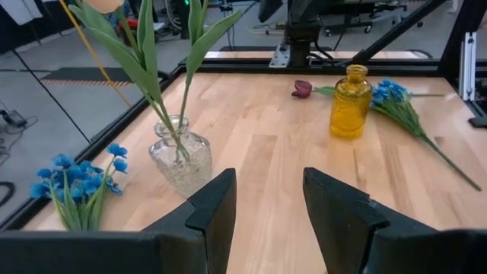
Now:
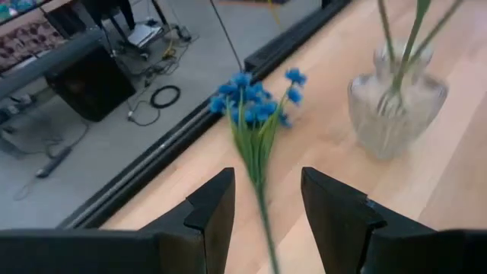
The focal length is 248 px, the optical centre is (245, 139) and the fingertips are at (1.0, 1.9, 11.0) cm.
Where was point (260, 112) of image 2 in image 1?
[88, 186]
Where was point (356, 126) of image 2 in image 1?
[168, 179]
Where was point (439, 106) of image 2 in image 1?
[209, 151]
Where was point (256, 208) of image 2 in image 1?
out of view
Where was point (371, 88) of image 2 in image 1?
[165, 150]
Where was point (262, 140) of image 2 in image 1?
[91, 211]
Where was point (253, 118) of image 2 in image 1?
[81, 193]
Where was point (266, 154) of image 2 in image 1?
[96, 224]
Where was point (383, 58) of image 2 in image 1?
[163, 129]
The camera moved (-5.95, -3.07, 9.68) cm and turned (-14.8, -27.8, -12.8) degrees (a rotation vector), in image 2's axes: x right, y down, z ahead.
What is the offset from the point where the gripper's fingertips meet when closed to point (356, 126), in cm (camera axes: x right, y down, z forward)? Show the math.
Same point in image 1: (168, 179)
Lens distortion: small
Corrected for the turn = (168, 179) rotated by (14.8, 27.8, 12.8) degrees = (291, 110)
Disparity in x = 291 - 356 = -65 px
Pixels from centre = 291 - 245 = 46 px
Depth = (focal length * move right - pixels from centre * move ahead) / disparity = (248 * (-5.95) - 46 * 9.68) / (-65) = (-1475.6 - 445.28) / (-65) = -1920.88 / (-65) = 29.6 cm
Right of the camera = (x - centre x) * depth / focal length = (356 - 245) * 29.6 / 248 = 13.2 cm
Down from the camera = (y - centre y) * depth / focal length = (126 - 139) * 29.6 / 248 = -1.6 cm
Offset = (right, down, depth) - fingertips = (13.2, -1.6, 29.6) - (1.0, 1.9, 11.0) = (12.2, -3.5, 18.6) cm
Would the fingertips close on that exact spot? no
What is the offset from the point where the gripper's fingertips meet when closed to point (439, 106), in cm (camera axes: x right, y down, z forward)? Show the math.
Same point in image 1: (209, 151)
Lens distortion: small
Corrected for the turn = (209, 151) rotated by (14.8, 27.8, 12.8) degrees = (339, 90)
Disparity in x = 339 - 439 = -100 px
Pixels from centre = 339 - 245 = 94 px
Depth = (focal length * move right - pixels from centre * move ahead) / disparity = (248 * (-5.95) - 94 * 9.68) / (-100) = (-1475.6 - 909.92) / (-100) = -2385.52 / (-100) = 23.9 cm
Right of the camera ≈ 19.0 cm
Down from the camera ≈ -3.3 cm
Offset = (right, down, depth) - fingertips = (19.0, -3.3, 23.9) - (1.0, 1.9, 11.0) = (18.0, -5.2, 12.9) cm
Would the fingertips close on that exact spot? no
